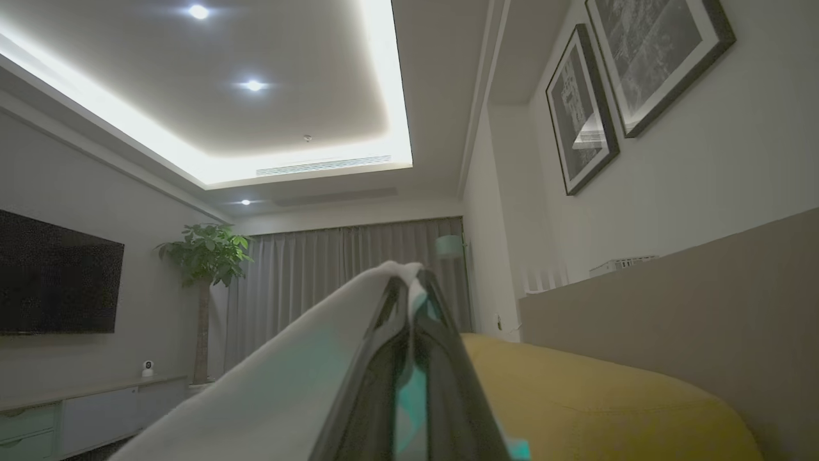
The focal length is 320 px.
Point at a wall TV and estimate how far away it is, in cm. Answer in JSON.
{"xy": [57, 274], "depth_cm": 198.6}
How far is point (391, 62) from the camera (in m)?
2.108
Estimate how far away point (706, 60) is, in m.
0.718
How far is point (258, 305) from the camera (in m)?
3.946
